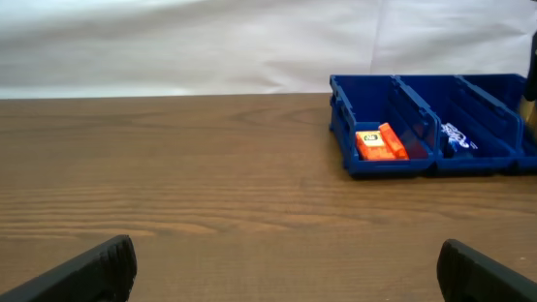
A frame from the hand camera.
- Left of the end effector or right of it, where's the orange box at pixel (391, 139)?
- right
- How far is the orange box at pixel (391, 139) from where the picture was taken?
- 39.9 cm
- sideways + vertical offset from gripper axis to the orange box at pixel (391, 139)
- right by 12.2 cm, then down by 10.2 cm
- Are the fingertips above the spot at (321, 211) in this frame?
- no
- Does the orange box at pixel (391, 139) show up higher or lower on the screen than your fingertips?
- higher
